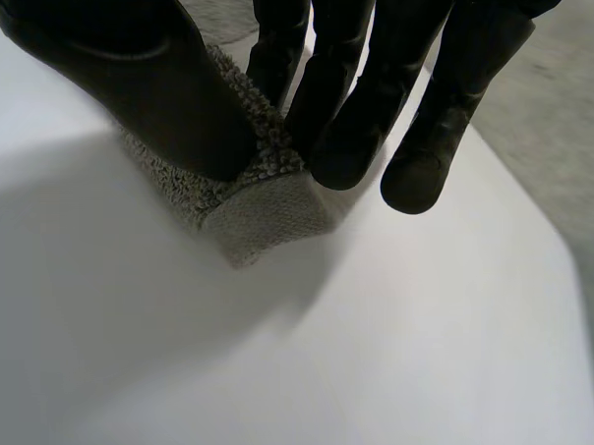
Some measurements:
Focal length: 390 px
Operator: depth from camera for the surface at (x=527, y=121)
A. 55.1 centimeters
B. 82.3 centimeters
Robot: A
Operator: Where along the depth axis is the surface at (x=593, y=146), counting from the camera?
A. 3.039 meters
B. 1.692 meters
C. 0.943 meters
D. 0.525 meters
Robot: D
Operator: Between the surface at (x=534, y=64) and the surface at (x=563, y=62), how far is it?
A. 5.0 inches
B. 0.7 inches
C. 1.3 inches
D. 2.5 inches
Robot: C
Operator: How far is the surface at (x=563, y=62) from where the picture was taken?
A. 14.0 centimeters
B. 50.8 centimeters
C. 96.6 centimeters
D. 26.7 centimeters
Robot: B
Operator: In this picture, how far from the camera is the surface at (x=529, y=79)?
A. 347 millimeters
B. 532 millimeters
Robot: B
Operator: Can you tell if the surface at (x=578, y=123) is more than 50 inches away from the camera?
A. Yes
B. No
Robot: B
